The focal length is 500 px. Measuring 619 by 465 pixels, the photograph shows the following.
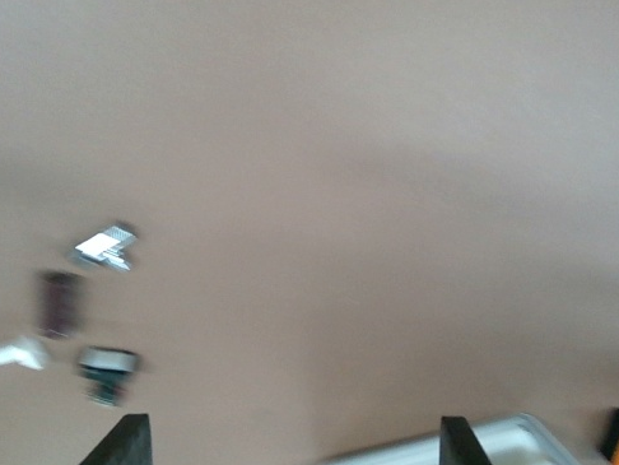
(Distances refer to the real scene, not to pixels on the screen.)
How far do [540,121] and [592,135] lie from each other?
6.7 cm

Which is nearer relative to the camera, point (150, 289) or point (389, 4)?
point (389, 4)

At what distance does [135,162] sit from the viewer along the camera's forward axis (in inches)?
18.60

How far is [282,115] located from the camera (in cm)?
47.8

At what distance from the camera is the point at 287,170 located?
494 mm

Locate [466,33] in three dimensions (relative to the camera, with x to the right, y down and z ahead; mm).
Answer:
(152, -191, 478)

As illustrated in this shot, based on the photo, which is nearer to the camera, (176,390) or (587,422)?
(176,390)

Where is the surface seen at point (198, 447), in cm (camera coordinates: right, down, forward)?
(-13.2, 25.6, 57.6)

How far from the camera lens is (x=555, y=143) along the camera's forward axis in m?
0.525

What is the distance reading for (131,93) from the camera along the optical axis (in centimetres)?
45.5

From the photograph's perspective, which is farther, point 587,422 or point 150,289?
point 587,422

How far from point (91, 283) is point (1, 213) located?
10.2 cm

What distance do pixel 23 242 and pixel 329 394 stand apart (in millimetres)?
364

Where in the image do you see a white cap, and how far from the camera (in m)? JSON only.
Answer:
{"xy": [110, 367], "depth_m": 0.502}

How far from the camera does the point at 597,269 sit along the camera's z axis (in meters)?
0.582

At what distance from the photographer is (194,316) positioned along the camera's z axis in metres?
0.526

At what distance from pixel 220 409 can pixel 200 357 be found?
0.240 feet

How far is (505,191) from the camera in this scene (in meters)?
0.534

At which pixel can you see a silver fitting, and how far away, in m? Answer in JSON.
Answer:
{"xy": [107, 246], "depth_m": 0.480}
